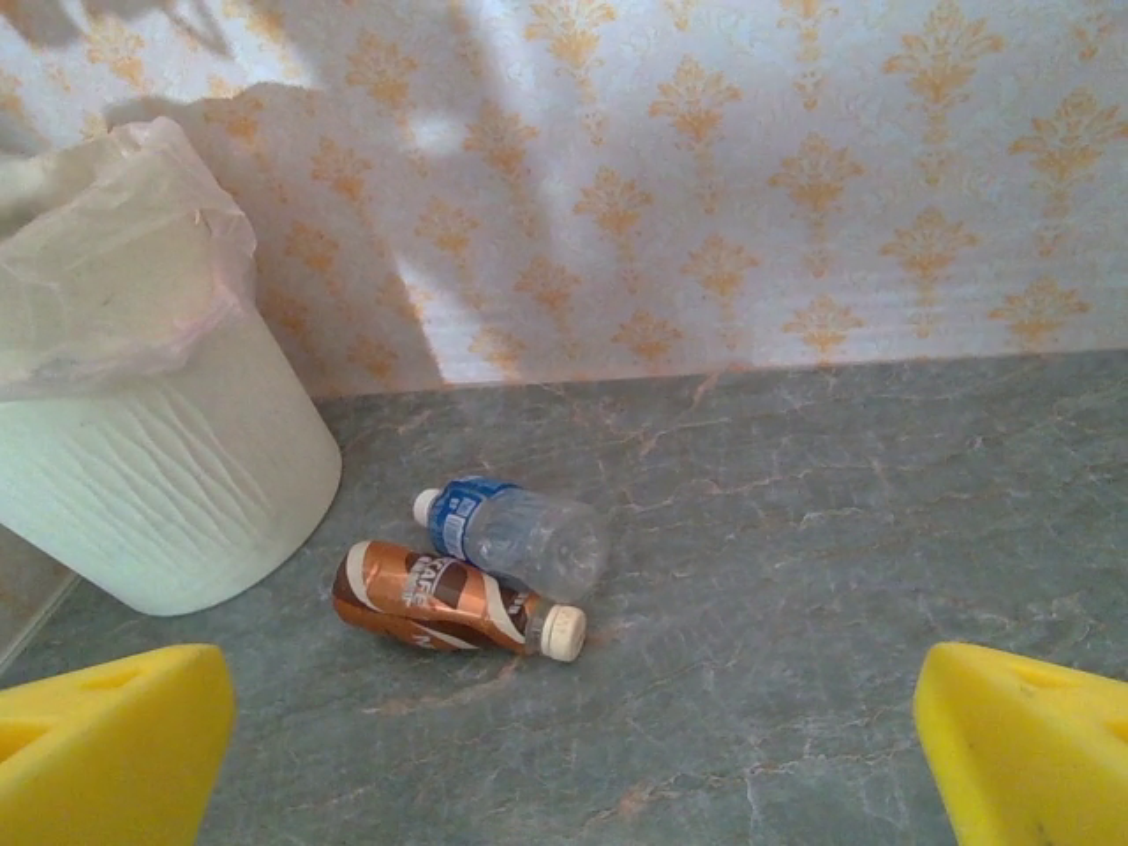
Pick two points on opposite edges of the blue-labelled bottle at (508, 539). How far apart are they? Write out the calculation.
Real size: about 6.3 cm
Opposite edges: (496, 576), (525, 488)
Size in pixels = sqrt((525 - 496)^2 + (576 - 488)^2) = 93 px
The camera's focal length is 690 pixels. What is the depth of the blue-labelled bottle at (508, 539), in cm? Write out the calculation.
Distance from the camera = focal length * real size / size in pixels = 690 * 6.3 / 93 = 46.7 cm
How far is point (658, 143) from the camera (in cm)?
47.0
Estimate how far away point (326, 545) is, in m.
0.56
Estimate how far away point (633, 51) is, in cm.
43.4
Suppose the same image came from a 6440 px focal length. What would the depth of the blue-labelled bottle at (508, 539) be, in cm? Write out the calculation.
Distance from the camera = focal length * real size / size in pixels = 6440 * 6.3 / 93 = 436.3 cm
